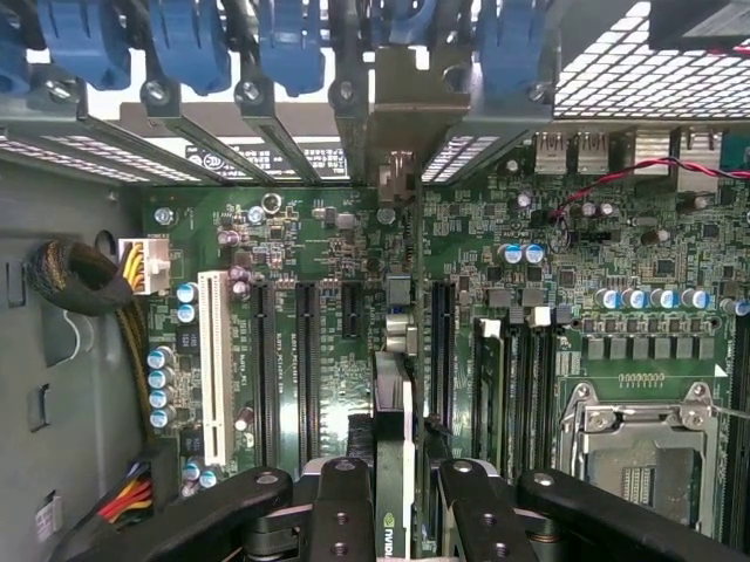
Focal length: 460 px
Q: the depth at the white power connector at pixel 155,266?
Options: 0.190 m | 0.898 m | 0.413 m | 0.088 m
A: 0.190 m
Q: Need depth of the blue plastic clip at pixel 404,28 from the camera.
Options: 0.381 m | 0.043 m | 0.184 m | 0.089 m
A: 0.089 m
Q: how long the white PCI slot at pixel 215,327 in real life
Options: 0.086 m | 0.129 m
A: 0.086 m
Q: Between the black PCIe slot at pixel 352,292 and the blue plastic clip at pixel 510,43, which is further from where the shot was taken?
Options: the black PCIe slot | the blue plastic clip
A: the black PCIe slot
